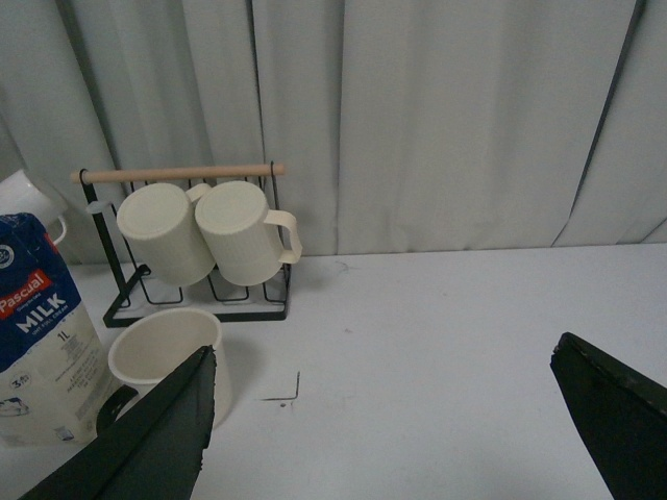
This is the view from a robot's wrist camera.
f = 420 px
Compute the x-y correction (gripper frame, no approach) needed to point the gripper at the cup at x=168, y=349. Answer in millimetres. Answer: 167 mm left, 206 mm down.
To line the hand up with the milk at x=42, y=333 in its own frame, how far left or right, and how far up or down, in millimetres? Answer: 225 mm left, 134 mm down.
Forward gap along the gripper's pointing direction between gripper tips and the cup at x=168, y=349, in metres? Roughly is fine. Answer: 0.22 m.
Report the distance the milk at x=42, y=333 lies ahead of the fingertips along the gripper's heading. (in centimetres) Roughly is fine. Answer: 16 cm.
